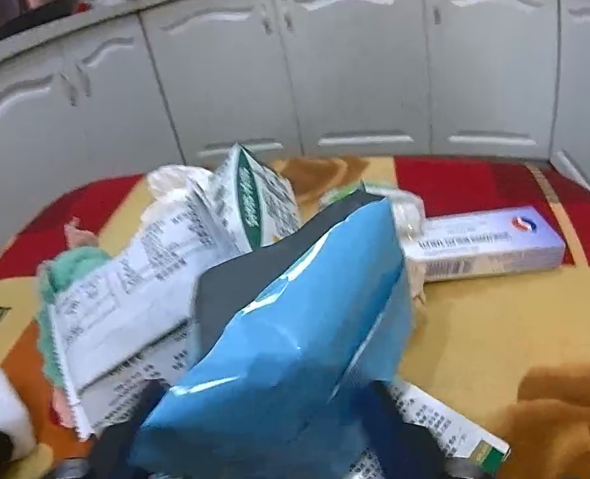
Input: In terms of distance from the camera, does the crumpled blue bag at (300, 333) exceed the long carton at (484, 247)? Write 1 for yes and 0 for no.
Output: 0
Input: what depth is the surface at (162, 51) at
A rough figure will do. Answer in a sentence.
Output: The camera's distance to the surface at (162, 51) comes out to 1.2 m.
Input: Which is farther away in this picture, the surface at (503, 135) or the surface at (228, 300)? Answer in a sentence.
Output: Ranking the surface at (503, 135) and the surface at (228, 300) by depth, the farther comes out as the surface at (503, 135).
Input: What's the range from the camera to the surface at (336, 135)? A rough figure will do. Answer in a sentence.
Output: From where the picture was taken, the surface at (336, 135) is about 1.4 m away.
